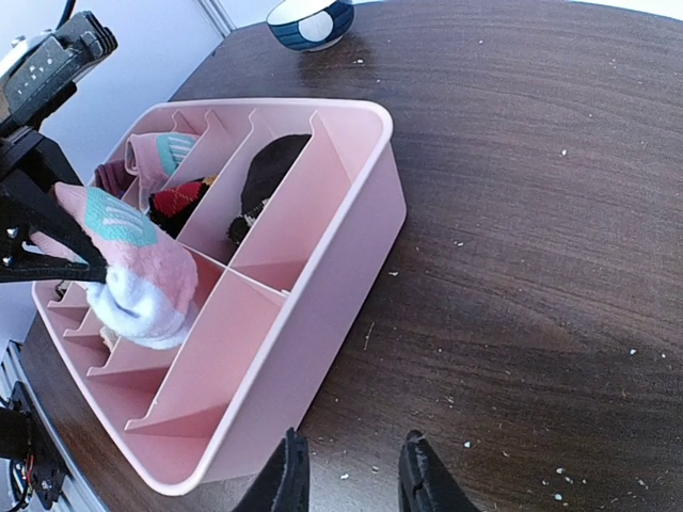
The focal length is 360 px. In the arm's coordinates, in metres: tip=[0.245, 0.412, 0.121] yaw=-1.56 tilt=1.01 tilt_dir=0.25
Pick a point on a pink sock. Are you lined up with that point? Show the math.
Pink sock: pixel (143, 301)
Spot straight below the gripper: (422, 447)
Offset right in the picture ≈ -0.113 m
Offset up in the picture ≈ 0.063 m
Picture right, in the arm's axes = (cos(yaw), sin(yaw)) = (cos(-1.56), sin(-1.56)) = (0.011, -1.000)
Picture up, in the arm's axes = (-sin(yaw), cos(yaw)) = (1.000, 0.011)
Move = offset right × picture right + offset up × picture up = -0.113 × (0.011, -1.000) + 0.063 × (1.000, 0.011) = (0.062, 0.114) m
Target = tip + move = (0.245, 0.412) + (0.062, 0.114) = (0.307, 0.526) m
Distance to move = √(0.062² + 0.114²) = 0.130 m
Lined up (within 0.02 m)? 0.130 ≥ 0.02, so no
